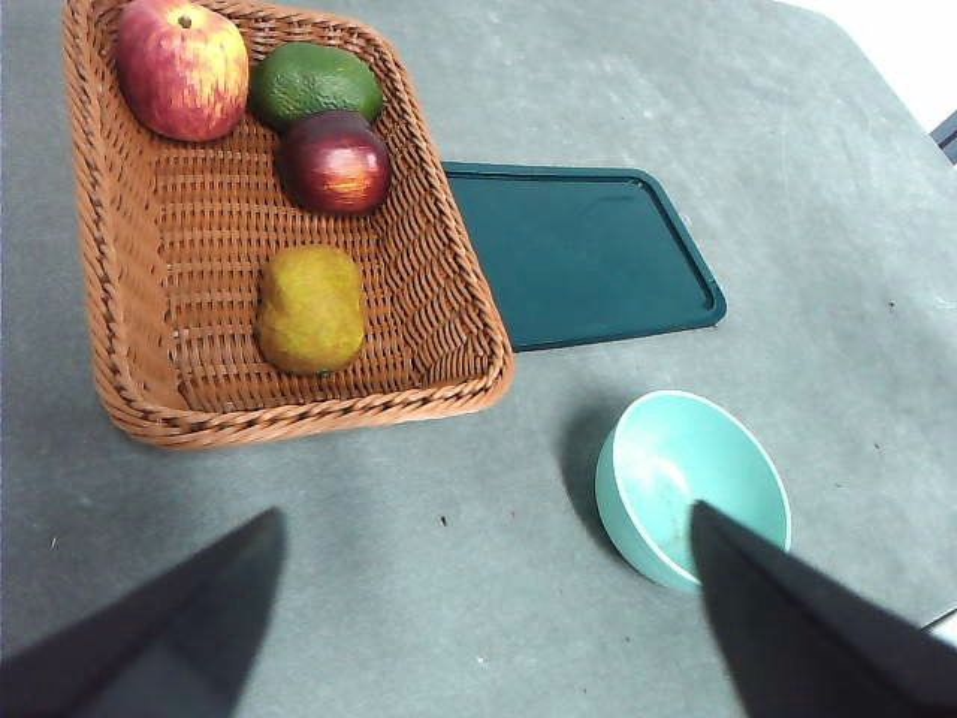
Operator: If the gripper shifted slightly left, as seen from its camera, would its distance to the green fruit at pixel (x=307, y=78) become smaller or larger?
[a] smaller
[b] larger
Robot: [a] smaller
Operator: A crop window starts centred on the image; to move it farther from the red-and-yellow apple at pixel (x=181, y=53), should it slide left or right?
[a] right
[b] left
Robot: [a] right
